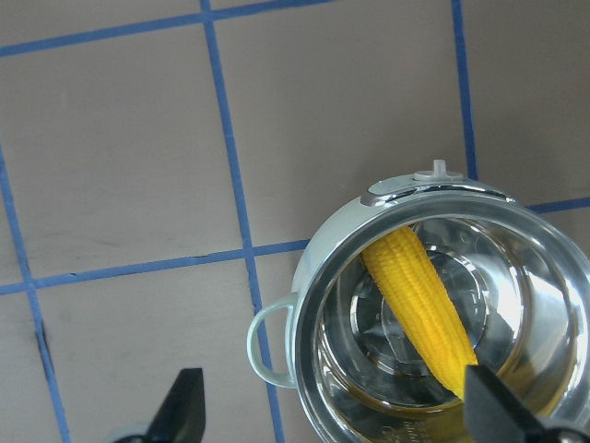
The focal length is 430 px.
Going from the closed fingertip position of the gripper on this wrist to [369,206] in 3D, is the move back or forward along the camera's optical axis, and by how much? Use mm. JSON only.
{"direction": "forward", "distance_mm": 181}

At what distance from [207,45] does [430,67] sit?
0.222 m

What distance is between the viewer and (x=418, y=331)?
0.364 m

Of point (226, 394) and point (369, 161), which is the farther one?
point (226, 394)

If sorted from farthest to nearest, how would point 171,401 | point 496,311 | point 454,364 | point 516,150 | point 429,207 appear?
point 516,150 > point 496,311 > point 454,364 > point 429,207 > point 171,401

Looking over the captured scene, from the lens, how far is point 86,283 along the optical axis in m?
0.455

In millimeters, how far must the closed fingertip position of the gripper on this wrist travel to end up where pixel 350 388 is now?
262

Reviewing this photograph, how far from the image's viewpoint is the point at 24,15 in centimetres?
42.1

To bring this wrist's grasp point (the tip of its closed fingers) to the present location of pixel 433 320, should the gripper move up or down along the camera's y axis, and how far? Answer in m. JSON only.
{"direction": "down", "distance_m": 0.025}

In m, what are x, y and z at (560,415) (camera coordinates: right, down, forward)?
(0.203, 0.152, 0.330)

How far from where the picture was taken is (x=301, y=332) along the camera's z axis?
0.323 meters

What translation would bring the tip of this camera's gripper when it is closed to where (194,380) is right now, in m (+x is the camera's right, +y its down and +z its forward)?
(-0.045, -0.008, -0.026)

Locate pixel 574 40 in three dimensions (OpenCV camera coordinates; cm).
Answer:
(27.3, -17.9, 41.9)

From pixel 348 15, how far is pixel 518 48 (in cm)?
17.2

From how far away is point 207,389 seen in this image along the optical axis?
468 millimetres

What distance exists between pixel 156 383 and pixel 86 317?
10.5 cm

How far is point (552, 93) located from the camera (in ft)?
1.398

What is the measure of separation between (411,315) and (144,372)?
0.297 m

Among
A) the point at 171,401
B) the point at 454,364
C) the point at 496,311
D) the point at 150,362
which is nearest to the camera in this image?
the point at 171,401

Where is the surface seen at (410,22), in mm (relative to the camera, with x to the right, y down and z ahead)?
(110, -195, 419)

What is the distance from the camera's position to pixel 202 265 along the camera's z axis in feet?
1.480

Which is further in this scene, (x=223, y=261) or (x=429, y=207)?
(x=223, y=261)

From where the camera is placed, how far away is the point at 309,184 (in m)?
0.440

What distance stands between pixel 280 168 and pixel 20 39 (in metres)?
0.290

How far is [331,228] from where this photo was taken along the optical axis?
35.9cm

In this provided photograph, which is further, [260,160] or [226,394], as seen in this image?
[226,394]

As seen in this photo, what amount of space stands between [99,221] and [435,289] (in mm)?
341
